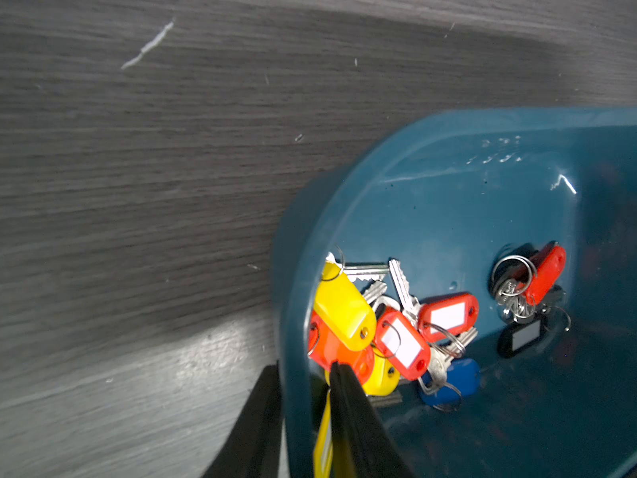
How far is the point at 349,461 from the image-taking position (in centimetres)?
6.4

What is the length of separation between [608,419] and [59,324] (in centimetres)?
25.4

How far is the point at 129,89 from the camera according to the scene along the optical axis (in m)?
0.086

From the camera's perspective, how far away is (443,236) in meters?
0.151

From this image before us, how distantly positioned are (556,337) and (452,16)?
20.1 cm

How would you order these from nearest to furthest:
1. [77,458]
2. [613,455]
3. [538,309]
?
[77,458] → [613,455] → [538,309]

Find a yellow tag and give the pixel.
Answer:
(323, 438)

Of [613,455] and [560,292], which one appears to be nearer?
[613,455]

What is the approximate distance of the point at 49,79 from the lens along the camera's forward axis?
3.02 inches

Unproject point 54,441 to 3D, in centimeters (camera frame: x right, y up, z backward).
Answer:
(-9.9, -7.1, -9.4)

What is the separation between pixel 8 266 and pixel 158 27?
0.090m

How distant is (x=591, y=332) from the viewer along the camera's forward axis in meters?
0.189

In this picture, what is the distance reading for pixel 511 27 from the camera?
0.155 m

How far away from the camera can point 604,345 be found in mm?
182

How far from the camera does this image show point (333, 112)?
0.119 meters

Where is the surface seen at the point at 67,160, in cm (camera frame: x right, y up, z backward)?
(-8.3, 2.4, -8.2)

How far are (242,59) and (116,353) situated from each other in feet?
0.382

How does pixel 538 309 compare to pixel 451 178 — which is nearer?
pixel 451 178
